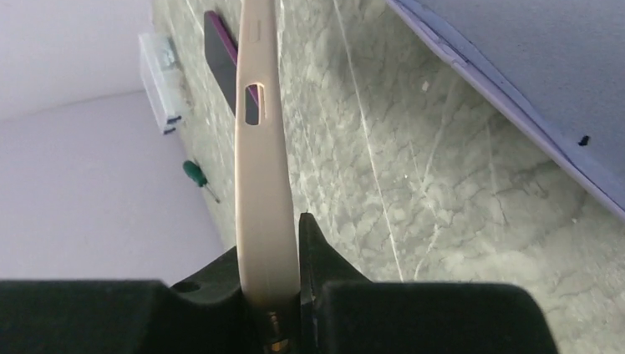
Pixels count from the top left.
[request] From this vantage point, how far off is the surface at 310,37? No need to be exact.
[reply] I'd estimate 22 centimeters.
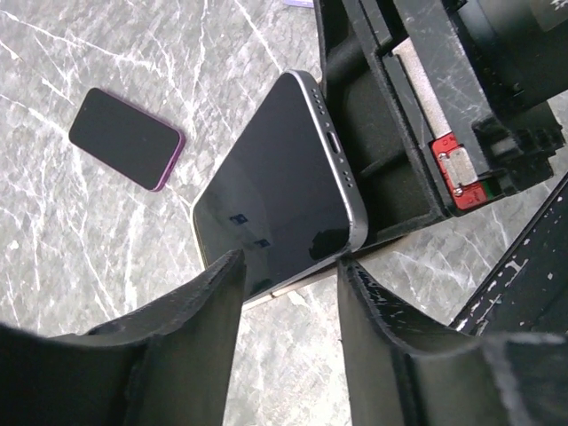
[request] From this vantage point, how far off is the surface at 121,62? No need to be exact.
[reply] I'd estimate 46 centimeters.
